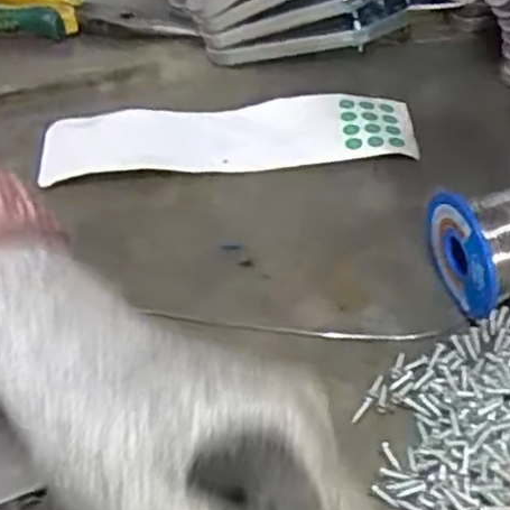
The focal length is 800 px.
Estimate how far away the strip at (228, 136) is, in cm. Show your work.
Edges: (41, 153), (413, 124)
Physical span ≈ 22.7 cm
Span in pixels = √((413 - 41)² + (153 - 124)²) = 373 px
Distance from the camera = focal length · physical span / span in pixels = 800 · 22.7 / 373 = 48.7 cm
